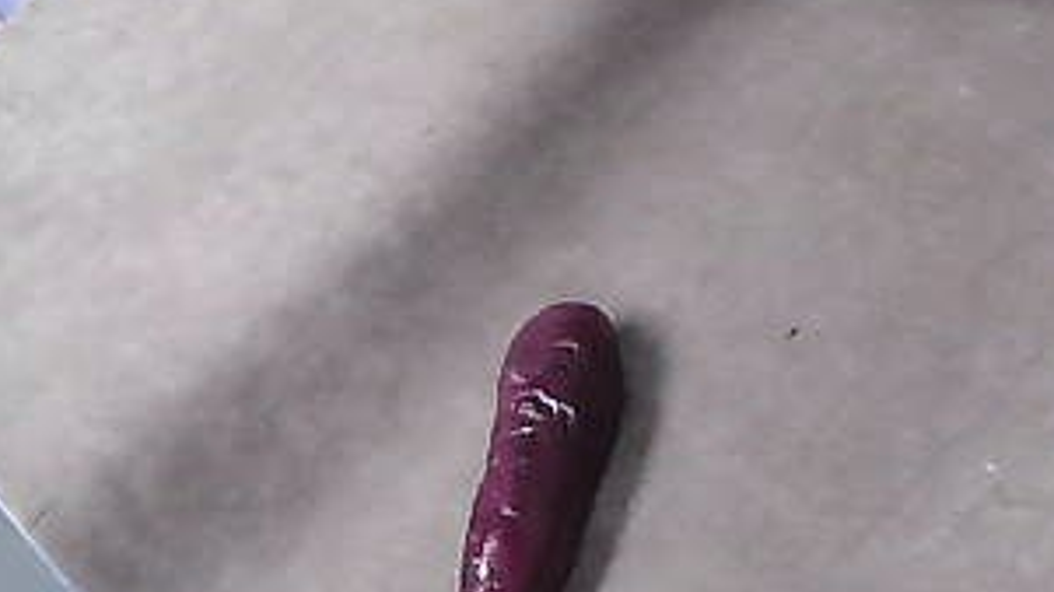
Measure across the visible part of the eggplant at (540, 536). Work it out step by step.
Real span ≈ 3.8 cm
Edges: (472, 522), (578, 544)
Apparent span = √((578 − 472)² + (544 − 522)²) = 108 px
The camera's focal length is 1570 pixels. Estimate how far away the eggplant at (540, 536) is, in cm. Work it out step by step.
Depth = focal length × real span ÷ apparent span = 1570 × 3.8 ÷ 108 = 55.2 cm
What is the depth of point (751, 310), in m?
0.577
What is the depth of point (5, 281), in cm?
80.0
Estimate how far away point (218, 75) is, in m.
0.810
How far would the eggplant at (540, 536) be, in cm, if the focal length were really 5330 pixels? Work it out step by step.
Depth = focal length × real span ÷ apparent span = 5330 × 3.8 ÷ 108 = 187.5 cm
